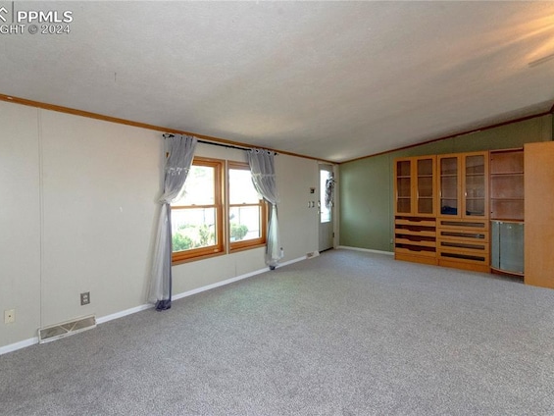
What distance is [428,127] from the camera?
485 cm

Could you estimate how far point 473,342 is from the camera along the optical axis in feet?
8.38

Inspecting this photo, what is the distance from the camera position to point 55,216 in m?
2.56

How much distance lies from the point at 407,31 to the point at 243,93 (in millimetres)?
1439

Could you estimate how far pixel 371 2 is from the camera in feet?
5.64

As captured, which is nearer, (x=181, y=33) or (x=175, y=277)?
(x=181, y=33)

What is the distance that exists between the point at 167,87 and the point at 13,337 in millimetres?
2591

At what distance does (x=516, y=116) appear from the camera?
4817 mm

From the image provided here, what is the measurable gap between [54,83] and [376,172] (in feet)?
20.5

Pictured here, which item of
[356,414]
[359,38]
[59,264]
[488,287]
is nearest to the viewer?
[356,414]

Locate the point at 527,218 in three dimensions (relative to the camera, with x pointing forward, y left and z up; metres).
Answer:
(4.35, -3.74, -0.16)

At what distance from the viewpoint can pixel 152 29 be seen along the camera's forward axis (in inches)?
65.9

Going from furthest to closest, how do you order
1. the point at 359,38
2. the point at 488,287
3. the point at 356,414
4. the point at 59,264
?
the point at 488,287
the point at 59,264
the point at 359,38
the point at 356,414

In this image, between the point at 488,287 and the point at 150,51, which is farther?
the point at 488,287

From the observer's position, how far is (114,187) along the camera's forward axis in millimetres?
2967

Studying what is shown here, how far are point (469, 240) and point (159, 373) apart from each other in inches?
211

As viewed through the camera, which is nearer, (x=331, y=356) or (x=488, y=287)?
(x=331, y=356)

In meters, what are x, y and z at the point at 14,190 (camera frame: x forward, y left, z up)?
(2.32, 2.32, 0.15)

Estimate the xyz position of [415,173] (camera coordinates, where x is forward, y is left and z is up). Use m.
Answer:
(5.71, -2.76, 0.70)

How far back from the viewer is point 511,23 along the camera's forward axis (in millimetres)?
2147

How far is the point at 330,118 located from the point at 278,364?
2988mm

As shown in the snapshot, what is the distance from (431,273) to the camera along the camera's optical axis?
4.91m

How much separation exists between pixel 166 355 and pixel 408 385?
6.12 feet
